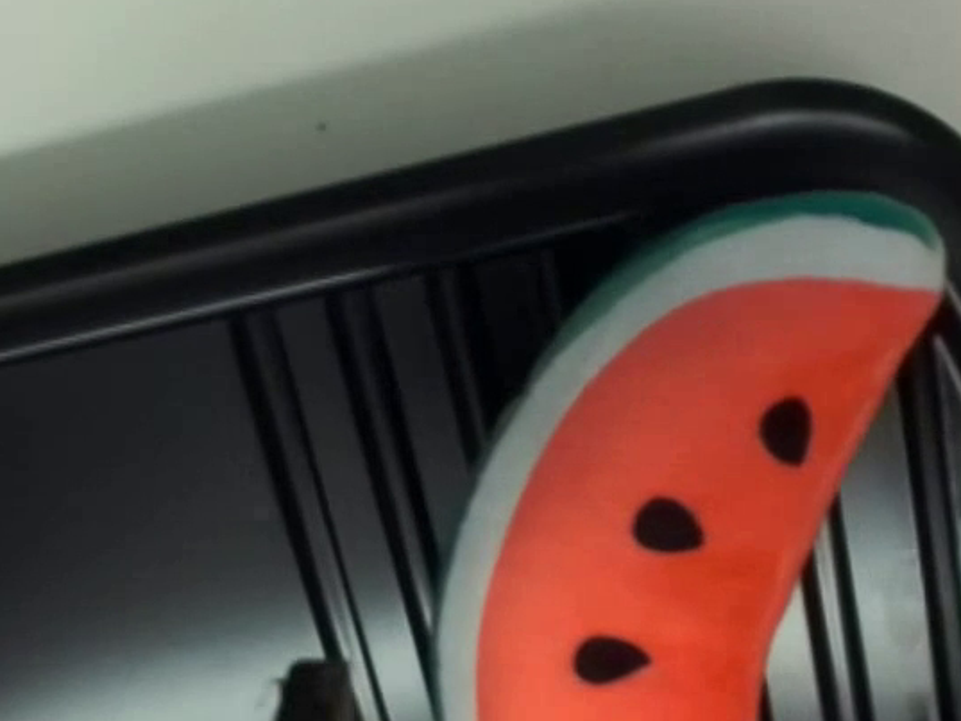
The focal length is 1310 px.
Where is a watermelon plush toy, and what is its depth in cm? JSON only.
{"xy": [714, 376], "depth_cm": 16.7}
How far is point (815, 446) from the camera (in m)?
0.174
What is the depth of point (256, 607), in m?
0.245
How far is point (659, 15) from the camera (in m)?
0.200
